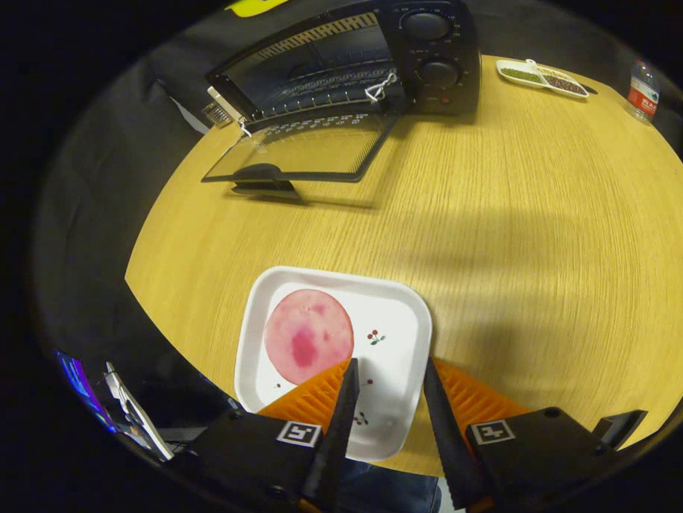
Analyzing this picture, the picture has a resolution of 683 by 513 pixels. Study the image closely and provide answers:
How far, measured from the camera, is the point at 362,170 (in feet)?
0.541

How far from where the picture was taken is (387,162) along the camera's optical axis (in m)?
0.210

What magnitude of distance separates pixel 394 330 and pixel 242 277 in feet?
0.587

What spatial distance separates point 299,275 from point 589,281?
8.61 inches

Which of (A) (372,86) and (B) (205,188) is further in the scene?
(B) (205,188)

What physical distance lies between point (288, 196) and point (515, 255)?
220 millimetres

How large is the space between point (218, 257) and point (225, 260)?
21 mm

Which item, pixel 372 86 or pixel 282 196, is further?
pixel 282 196

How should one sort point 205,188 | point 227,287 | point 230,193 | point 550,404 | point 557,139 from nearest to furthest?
1. point 550,404
2. point 557,139
3. point 227,287
4. point 230,193
5. point 205,188

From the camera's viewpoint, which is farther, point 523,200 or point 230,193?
point 230,193

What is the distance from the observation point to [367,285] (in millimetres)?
164

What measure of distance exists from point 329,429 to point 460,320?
116mm

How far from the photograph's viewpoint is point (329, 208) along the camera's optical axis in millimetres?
225

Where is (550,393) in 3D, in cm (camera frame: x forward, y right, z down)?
(9.3, 13.5, 10.7)

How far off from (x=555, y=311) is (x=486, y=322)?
2.02 inches

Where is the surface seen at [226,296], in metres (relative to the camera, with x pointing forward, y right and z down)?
(0.262, -0.137, 0.049)

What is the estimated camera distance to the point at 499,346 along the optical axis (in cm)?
12.5

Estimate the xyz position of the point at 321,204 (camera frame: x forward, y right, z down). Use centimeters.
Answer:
(23.1, -2.0, -5.6)

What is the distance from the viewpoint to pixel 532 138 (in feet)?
0.493

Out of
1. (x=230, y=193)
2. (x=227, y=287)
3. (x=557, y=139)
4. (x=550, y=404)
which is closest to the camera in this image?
(x=550, y=404)

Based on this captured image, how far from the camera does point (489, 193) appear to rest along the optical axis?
0.516ft

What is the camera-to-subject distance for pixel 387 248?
18.5 cm

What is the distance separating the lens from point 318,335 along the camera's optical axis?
6.82 inches
